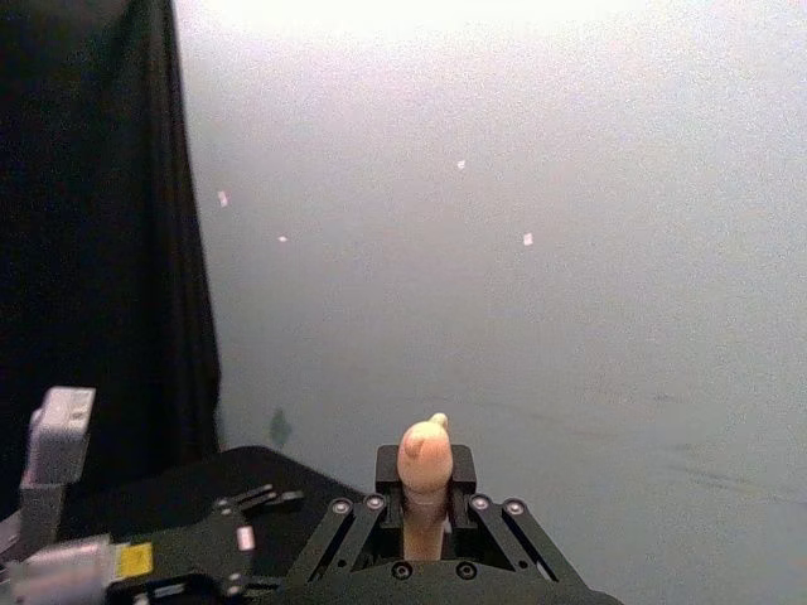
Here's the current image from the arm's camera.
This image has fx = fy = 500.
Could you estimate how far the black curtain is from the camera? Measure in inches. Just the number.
36.1

